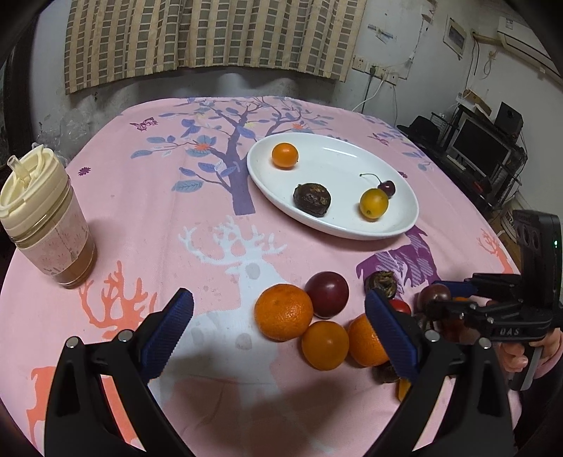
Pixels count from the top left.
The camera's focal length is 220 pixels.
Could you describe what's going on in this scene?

A table with a printed cloth holds a white dish and an assortment of round, fruit-like items, some in the dish and some loose on the cloth. Black gripper fingers reach in from the bottom, and another black gripper device is held by a hand at the right. Behind the table are patterned curtains, a pale wall and some dark electronic equipment.

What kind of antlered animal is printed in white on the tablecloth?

Deer

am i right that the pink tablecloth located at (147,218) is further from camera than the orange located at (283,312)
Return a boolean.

True

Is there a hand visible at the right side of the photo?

Yes, a hand is visible at the right edge.

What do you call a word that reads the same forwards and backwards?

A palindrome

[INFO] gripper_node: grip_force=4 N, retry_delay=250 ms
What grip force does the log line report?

4 N

